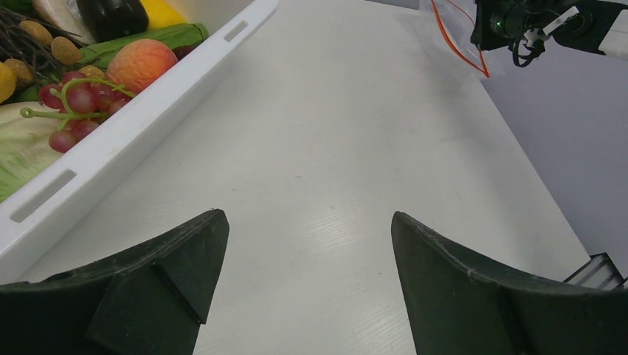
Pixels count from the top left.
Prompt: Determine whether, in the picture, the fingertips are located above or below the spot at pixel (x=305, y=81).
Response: Below.

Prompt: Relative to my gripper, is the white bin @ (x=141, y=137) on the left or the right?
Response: Left.

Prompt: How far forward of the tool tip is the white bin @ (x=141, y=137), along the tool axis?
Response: 0.084 m.

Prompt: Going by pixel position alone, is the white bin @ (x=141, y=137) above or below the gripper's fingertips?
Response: Above.

